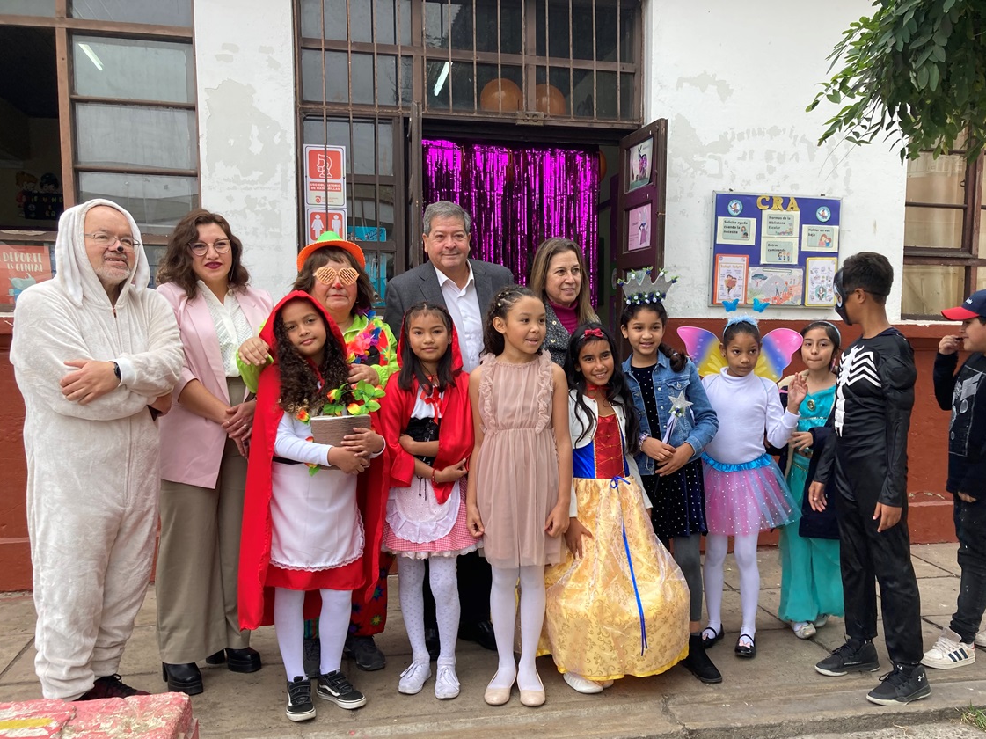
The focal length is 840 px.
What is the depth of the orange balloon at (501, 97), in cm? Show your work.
Endpoints: (480, 95), (522, 95)
Physical span ≈ 27.1 cm
Apparent span = 522 - 480 = 42 px
Distance from the camera = focal length × physical span / apparent span = 840 × 27.1 / 42 = 542.0 cm
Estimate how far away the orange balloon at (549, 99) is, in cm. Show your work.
Endpoints: (549, 83), (549, 115)
Physical span ≈ 20.5 cm
Apparent span = 115 - 83 = 32 px
Distance from the camera = focal length × physical span / apparent span = 840 × 20.5 / 32 = 538.1 cm
